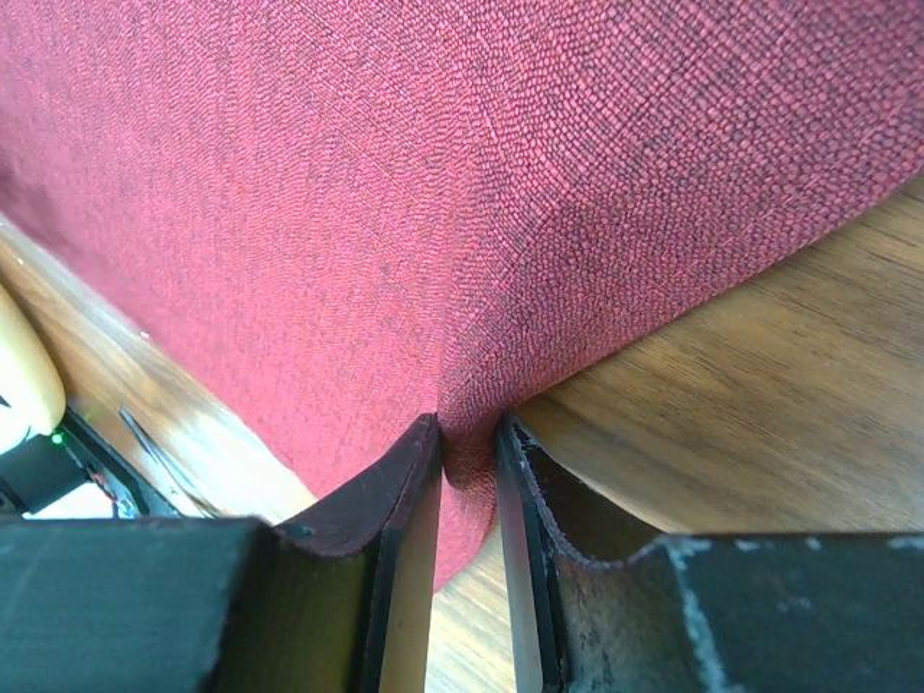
Query: How far is the napkin seen at x=433, y=217 from where the fingertips are?
A: 3 centimeters
B: 5 centimeters
Result: B
